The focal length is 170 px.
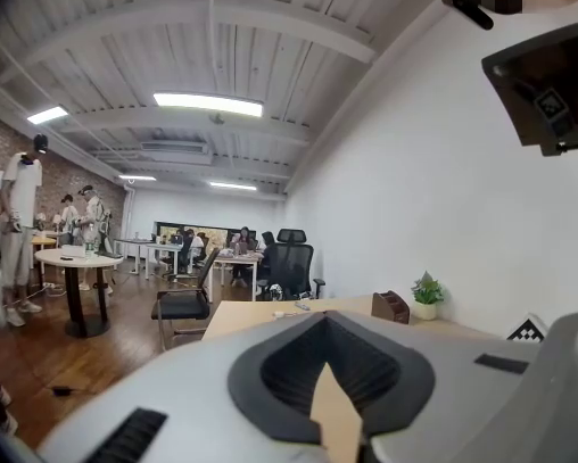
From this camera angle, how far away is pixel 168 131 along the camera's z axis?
2.64 meters

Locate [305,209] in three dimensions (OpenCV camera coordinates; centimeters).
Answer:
(28.0, -37.2, 291.6)

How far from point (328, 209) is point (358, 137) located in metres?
0.89

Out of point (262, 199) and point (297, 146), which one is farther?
point (262, 199)

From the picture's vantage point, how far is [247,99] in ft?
4.69

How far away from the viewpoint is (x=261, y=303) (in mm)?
891

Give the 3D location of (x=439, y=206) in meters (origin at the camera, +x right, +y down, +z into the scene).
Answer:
(0.748, -0.126, 0.666)

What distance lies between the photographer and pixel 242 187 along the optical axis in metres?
4.08

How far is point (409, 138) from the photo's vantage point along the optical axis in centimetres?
85.7

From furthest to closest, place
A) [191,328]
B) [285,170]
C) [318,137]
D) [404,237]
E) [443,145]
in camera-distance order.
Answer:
[285,170], [318,137], [191,328], [404,237], [443,145]

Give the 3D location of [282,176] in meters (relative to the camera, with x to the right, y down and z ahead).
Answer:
(-0.161, -1.297, 3.980)

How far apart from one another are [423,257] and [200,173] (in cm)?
489.0

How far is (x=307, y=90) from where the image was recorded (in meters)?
1.77

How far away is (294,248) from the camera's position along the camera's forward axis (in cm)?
189.6

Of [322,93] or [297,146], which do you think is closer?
[322,93]

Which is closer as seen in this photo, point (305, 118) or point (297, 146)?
point (305, 118)

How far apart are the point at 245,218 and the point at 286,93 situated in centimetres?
326.1

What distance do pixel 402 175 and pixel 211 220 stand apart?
174.59 inches

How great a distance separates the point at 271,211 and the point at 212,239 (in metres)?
1.80

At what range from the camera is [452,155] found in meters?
0.58

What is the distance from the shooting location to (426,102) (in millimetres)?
693

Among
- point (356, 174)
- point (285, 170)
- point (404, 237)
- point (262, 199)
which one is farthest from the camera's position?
point (262, 199)

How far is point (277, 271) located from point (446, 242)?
59.85 inches
